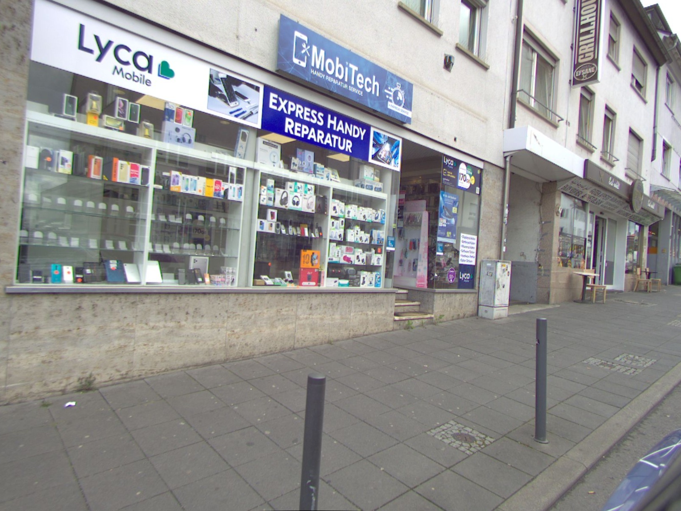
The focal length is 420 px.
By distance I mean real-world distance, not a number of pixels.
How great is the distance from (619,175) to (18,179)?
13.8 metres

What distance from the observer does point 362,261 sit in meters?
6.07

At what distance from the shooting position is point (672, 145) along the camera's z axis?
1993 cm

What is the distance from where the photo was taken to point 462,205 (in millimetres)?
8645

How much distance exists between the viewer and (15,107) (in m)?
3.14

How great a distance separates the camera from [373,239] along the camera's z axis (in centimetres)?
626

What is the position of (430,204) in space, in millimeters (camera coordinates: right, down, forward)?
(2025, -1117, 9763)

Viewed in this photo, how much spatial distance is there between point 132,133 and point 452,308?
19.2ft

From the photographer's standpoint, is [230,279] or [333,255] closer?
[230,279]

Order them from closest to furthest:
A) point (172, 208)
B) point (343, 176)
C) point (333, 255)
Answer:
point (333, 255)
point (343, 176)
point (172, 208)

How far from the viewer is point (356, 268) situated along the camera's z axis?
715 centimetres

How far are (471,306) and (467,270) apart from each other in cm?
67

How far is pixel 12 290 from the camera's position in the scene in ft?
10.4

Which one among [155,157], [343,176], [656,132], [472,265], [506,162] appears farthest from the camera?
[656,132]

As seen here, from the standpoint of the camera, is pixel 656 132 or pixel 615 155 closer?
pixel 615 155

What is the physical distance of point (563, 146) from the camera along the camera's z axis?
31.6ft

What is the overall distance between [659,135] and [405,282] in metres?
15.7

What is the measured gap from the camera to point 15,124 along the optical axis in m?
3.14

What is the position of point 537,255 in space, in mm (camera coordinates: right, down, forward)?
(4991, 1, 11089)

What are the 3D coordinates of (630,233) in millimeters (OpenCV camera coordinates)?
(10026, -728, 15336)

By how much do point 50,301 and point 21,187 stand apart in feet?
2.99

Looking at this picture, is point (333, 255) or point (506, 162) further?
point (506, 162)

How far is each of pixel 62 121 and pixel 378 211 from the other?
410cm
